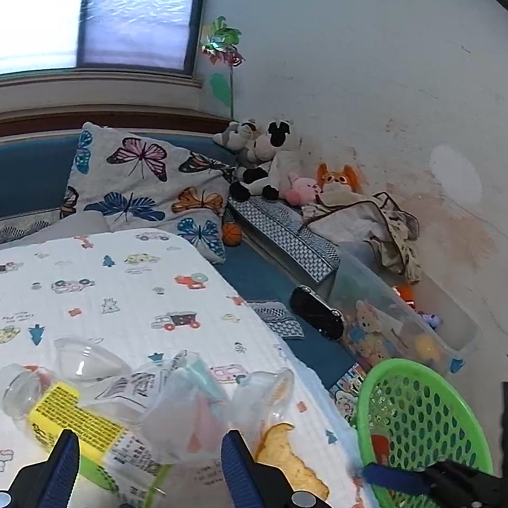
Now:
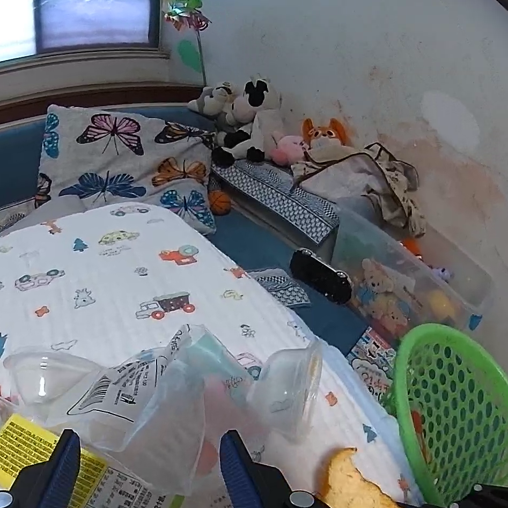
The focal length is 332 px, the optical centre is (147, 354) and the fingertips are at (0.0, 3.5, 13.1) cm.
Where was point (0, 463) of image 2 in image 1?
[47, 414]
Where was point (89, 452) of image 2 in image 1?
[113, 421]
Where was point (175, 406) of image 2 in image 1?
[175, 403]
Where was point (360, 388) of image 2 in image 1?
[329, 404]
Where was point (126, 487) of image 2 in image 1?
[138, 449]
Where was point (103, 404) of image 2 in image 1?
[125, 393]
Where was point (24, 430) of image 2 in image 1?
[68, 393]
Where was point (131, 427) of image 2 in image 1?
[144, 411]
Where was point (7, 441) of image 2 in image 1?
[54, 399]
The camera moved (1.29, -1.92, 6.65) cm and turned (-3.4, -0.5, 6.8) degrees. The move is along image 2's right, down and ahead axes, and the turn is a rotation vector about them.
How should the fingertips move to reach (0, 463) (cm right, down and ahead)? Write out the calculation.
In image 1: (47, 414)
Lens distortion: too large to triangulate
Depth by eye ≈ 14.5 cm
Right of the camera ≈ -7.3 cm
Down from the camera ≈ 5.4 cm
From the fingertips = (right, down, depth) − fingertips = (-7.3, 5.4, 14.5) − (0.0, 3.5, 13.1) = (-7.3, 1.9, 1.4) cm
If I closed now, would that point be between the fingertips? no
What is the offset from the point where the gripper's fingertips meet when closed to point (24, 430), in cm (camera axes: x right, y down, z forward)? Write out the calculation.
In image 1: (68, 393)
Lens distortion: too large to triangulate
Depth by eye ≈ 15.8 cm
Right of the camera ≈ -6.3 cm
Down from the camera ≈ 3.9 cm
From the fingertips = (right, down, depth) − fingertips = (-6.3, 3.9, 15.8) − (0.0, 3.5, 13.1) = (-6.3, 0.4, 2.7) cm
If I closed now, would that point be between the fingertips? no
